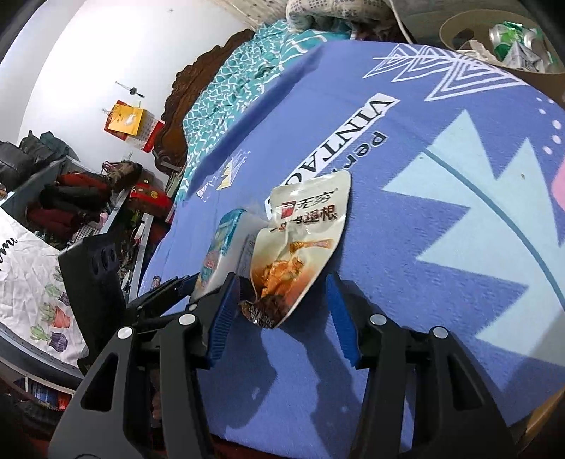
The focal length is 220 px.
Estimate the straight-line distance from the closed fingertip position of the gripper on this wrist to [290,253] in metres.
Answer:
0.03

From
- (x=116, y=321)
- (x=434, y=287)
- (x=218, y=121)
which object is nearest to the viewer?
(x=434, y=287)

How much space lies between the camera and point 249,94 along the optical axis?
834 mm

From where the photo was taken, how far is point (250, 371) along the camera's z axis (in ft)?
0.47

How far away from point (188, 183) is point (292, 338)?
0.71 metres

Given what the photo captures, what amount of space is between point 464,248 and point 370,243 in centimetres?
5.7

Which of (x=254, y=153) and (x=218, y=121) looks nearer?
(x=254, y=153)

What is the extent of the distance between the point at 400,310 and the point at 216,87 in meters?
2.09

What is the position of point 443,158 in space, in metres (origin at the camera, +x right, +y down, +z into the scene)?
(0.097, -0.041, 0.099)

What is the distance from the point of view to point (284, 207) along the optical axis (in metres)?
0.18

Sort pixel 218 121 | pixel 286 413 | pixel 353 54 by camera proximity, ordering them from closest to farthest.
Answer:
pixel 286 413 < pixel 353 54 < pixel 218 121

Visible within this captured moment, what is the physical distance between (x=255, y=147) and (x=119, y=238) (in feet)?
5.78

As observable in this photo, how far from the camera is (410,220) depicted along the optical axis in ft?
0.35

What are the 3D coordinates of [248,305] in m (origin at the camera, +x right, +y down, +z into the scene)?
(-0.025, 0.057, 0.150)

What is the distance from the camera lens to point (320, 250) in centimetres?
13.7

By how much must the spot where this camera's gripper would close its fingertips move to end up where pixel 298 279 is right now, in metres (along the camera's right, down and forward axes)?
(0.009, -0.004, 0.004)

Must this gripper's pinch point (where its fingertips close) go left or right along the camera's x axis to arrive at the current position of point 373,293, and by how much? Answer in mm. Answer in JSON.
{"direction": "right", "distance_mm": 47}

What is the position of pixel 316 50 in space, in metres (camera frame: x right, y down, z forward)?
(0.077, -0.394, 0.362)

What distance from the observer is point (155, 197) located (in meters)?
1.92

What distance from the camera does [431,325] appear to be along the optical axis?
7.4 centimetres

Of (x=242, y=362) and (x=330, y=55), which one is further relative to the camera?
(x=330, y=55)

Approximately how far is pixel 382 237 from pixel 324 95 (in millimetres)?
241

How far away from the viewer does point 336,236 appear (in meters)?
0.14

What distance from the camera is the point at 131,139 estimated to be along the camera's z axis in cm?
179.5

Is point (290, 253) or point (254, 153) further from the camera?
point (254, 153)

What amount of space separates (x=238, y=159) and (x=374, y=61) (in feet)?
1.03

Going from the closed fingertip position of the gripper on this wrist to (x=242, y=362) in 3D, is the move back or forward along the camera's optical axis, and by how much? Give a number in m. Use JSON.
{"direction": "forward", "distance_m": 0.025}
